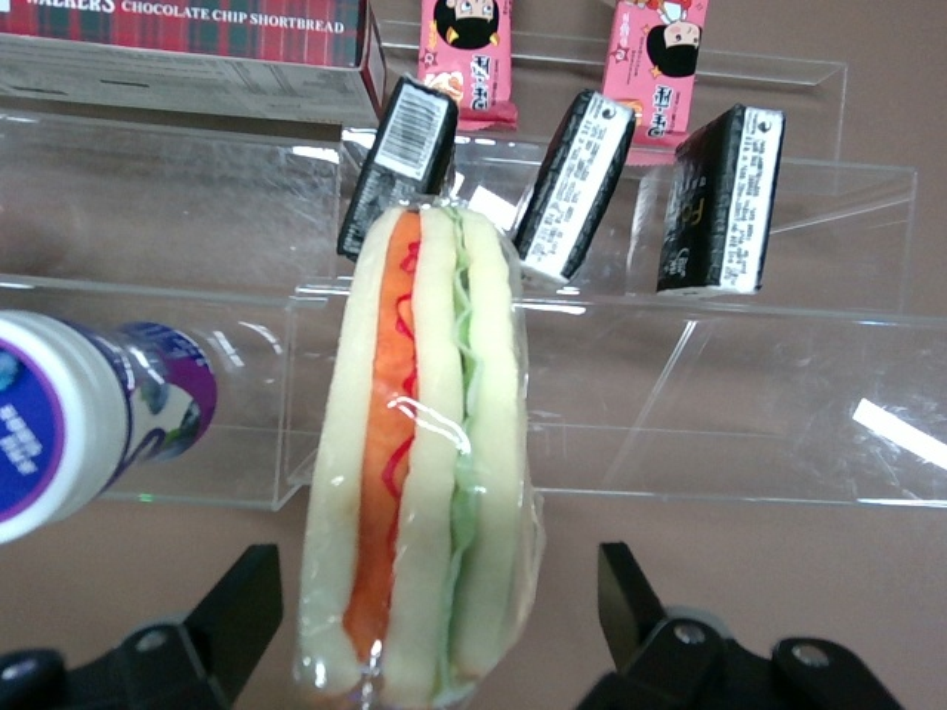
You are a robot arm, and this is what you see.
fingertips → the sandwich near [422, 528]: 0.029 meters
